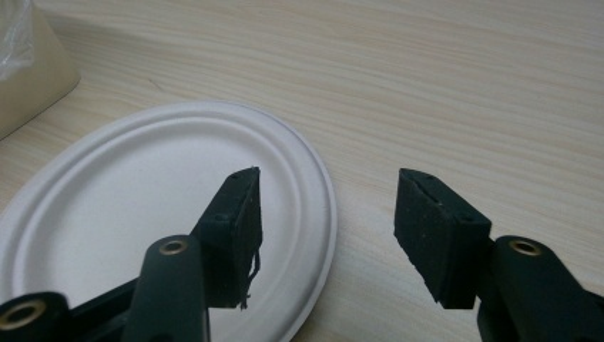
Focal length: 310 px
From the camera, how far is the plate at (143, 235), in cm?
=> 16.5 cm
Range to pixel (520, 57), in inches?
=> 9.9 in
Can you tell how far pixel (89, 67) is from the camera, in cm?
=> 26.0 cm
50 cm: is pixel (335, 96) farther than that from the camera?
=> no
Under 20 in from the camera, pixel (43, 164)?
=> yes
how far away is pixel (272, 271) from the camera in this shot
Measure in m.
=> 0.147 m
